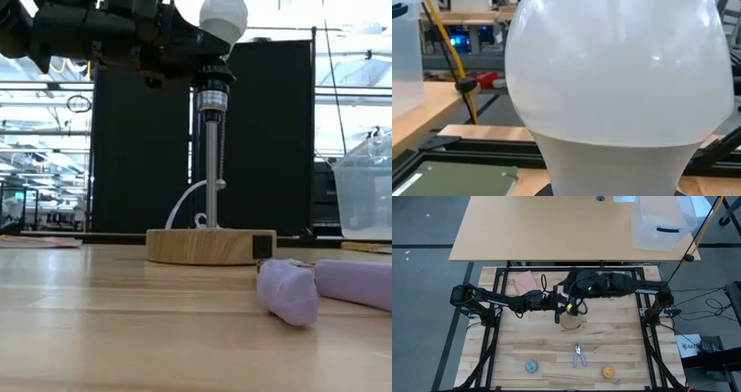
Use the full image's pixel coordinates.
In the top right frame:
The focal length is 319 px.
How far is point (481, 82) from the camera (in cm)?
245.1
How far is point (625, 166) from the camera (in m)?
0.066
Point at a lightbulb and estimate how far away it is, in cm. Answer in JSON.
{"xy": [618, 92], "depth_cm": 6.0}
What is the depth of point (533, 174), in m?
0.551
